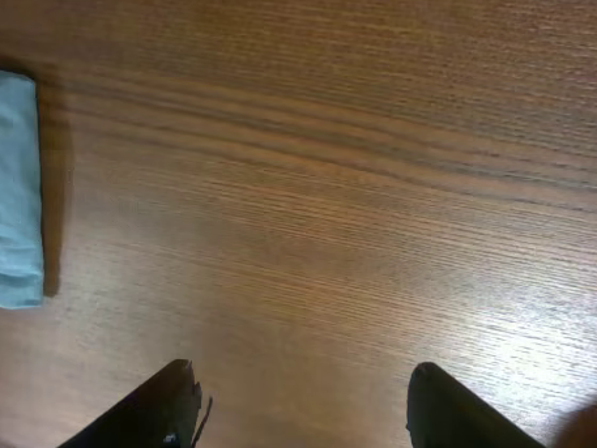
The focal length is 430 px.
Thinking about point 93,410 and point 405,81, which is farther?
point 93,410

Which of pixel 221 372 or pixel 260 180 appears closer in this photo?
pixel 260 180

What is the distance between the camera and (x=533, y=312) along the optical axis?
22.3 cm

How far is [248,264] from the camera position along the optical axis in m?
0.252

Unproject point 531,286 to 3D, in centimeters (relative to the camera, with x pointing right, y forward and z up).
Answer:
(12.1, 21.9, -3.3)

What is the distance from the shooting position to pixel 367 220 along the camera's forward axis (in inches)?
8.88

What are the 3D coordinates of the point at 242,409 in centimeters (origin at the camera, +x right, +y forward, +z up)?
(-4.0, 29.7, -13.1)

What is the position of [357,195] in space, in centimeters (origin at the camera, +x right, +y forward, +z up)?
(3.1, 22.2, 1.5)

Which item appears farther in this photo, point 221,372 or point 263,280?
point 221,372

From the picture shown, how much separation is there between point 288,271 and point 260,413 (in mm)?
117

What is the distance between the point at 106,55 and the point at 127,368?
213mm

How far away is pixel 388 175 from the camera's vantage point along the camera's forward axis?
0.215 metres

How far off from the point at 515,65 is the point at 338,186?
97mm

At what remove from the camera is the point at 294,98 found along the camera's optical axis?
21.1 cm

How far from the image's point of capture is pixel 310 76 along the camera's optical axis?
0.206 meters

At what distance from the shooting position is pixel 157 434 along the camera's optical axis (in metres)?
0.072

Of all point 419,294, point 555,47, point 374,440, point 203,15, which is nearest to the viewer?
point 555,47

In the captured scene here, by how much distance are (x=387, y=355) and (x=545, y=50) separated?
0.179 meters

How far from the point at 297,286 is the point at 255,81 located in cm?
11.7

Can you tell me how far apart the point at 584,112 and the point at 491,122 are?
0.038 meters

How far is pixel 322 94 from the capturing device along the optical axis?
0.207 meters

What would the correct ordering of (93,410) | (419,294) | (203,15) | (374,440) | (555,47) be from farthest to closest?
(93,410)
(374,440)
(419,294)
(203,15)
(555,47)

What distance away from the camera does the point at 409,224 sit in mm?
221
